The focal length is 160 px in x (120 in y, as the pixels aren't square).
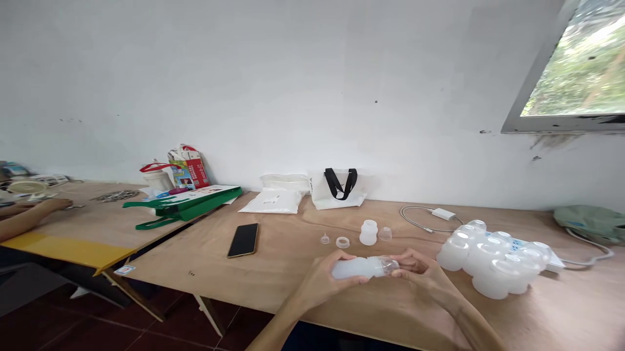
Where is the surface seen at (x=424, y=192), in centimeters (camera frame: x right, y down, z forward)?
(52.4, 9.9, 75.8)

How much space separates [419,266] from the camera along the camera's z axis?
0.32 m

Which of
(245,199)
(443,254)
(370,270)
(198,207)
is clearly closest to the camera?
(370,270)

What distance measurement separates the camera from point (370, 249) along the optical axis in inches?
18.89

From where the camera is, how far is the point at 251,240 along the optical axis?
1.755 feet

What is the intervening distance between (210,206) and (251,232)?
339mm

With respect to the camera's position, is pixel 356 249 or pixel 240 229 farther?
pixel 240 229

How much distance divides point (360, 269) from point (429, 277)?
0.415ft

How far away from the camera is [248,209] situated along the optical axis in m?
0.72

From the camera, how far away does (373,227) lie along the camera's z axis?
48.9cm

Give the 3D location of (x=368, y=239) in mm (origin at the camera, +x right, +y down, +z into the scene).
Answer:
(163, 265, 496)

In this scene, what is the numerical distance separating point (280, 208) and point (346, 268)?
1.438ft

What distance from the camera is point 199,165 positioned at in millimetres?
905

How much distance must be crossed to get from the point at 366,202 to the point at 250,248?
55.6 cm

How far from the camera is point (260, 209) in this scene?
0.70 metres

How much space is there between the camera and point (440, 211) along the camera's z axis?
66.1cm

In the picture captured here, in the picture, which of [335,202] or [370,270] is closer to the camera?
[370,270]

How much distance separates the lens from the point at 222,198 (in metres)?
0.81

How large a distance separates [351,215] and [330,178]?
250 millimetres

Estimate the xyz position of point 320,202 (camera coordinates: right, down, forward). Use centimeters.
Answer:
(1.4, 15.6, 72.2)

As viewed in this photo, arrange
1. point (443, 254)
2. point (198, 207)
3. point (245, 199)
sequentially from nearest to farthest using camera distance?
point (443, 254) < point (198, 207) < point (245, 199)

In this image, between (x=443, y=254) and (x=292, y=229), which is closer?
(x=443, y=254)

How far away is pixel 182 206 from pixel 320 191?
1.886 feet
